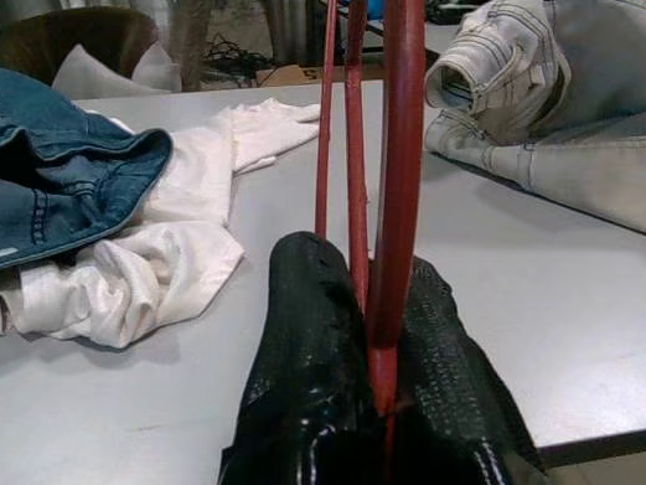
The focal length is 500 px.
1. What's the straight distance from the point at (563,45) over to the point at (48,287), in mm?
428 mm.
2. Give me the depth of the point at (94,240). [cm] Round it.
31 cm.
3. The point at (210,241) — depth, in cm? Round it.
35 cm.
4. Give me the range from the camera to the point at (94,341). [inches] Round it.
11 in.
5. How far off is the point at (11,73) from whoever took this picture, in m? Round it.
0.45 m.
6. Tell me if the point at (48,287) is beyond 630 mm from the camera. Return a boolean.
False
